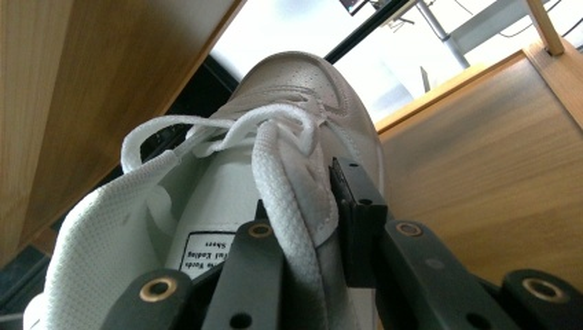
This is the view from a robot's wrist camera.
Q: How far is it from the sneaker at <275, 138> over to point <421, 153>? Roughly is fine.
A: ~0.17 m
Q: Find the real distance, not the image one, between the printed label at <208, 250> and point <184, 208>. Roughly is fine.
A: ~0.04 m
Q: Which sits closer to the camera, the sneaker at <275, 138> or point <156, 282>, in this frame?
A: point <156, 282>
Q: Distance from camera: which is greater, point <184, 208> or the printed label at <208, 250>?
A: point <184, 208>
